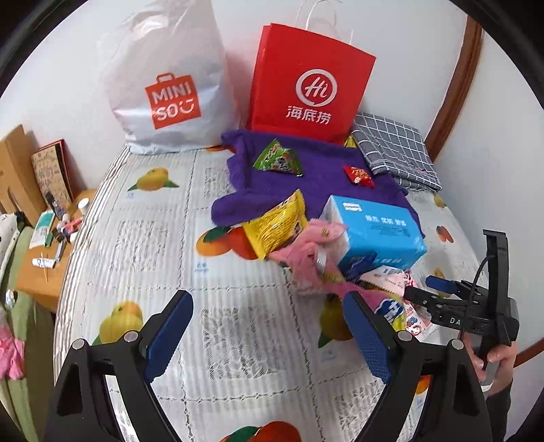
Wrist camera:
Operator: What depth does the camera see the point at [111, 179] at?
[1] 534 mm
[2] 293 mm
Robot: 2
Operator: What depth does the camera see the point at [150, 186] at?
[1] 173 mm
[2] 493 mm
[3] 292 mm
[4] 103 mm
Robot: 3
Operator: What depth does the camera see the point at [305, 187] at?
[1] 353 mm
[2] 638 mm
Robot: 1
